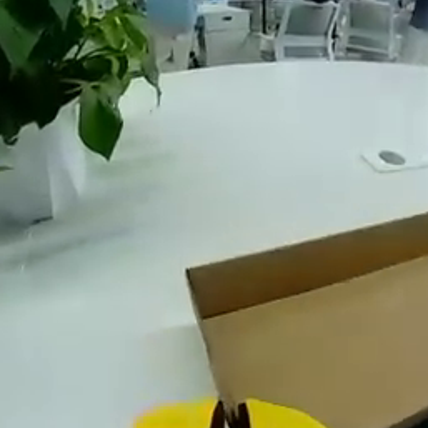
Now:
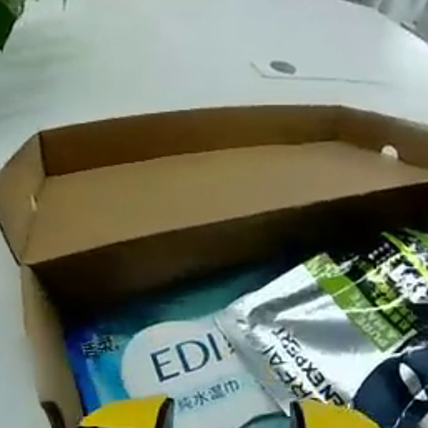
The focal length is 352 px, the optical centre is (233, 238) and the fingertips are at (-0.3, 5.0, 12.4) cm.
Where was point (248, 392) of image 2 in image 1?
out of view
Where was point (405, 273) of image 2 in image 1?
out of view
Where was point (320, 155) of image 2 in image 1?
out of view
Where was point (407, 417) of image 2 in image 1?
out of view
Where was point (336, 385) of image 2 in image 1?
out of view
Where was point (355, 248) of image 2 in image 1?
out of view
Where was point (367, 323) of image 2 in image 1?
out of view
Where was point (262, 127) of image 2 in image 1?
[405, 241]
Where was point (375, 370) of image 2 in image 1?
out of view
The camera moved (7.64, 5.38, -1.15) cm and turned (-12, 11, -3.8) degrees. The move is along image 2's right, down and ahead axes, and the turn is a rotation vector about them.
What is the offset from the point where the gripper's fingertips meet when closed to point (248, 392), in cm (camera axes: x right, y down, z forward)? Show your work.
Same point in image 1: out of view, so can't triangulate
Depth by eye ≈ 16.6 cm
Right of the camera ≈ 0.8 cm
Down from the camera ≈ 7.8 cm
From the fingertips = (right, down, depth) − fingertips = (0.8, 7.8, 16.6) − (-0.3, 5.0, 12.4) = (1.1, 2.8, 4.2) cm
If I closed now, would that point be between the fingertips? no
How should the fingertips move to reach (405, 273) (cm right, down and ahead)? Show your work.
Same point in image 1: out of view, so can't triangulate
Depth by eye ≈ 20.7 cm
Right of the camera ≈ 11.1 cm
Down from the camera ≈ 2.3 cm
From the fingertips = (right, down, depth) − fingertips = (11.1, 2.3, 20.7) − (-0.3, 5.0, 12.4) = (11.4, -2.7, 8.3) cm
If I closed now, would that point be between the fingertips? no
